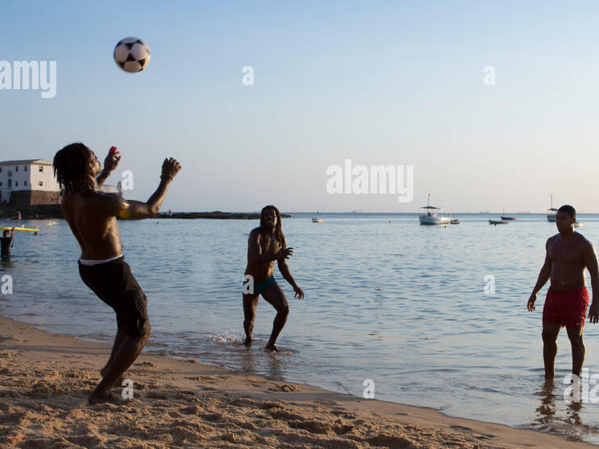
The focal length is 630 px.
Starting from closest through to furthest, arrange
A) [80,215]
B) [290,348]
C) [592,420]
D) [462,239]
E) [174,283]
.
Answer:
[80,215]
[592,420]
[290,348]
[174,283]
[462,239]

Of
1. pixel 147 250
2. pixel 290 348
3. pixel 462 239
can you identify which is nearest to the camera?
pixel 290 348

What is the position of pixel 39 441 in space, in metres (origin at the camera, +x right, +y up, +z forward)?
(-1.81, -1.53, 4.70)

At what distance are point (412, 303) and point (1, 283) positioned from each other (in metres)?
13.0

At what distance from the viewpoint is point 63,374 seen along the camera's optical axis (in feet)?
24.2

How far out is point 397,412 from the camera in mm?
6631

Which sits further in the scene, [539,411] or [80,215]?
[539,411]

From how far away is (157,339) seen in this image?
452 inches

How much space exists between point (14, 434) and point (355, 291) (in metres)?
14.2

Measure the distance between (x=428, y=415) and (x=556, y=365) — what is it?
10.9ft

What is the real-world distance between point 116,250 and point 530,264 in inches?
1066

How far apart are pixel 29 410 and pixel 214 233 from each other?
74.5 metres

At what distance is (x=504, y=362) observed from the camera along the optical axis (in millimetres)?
9059

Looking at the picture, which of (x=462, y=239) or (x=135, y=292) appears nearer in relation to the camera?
(x=135, y=292)

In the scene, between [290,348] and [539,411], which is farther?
[290,348]

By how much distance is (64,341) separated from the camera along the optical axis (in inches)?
433

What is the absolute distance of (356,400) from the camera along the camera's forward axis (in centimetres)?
720

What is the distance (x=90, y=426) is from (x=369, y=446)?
2.14 m

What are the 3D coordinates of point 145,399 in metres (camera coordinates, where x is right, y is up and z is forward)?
(-1.43, -1.65, 6.18)

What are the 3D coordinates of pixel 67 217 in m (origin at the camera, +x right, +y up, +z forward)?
(-1.83, 0.06, 5.31)

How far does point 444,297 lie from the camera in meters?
16.8

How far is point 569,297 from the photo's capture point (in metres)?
7.31

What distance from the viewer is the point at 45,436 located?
4.82 m
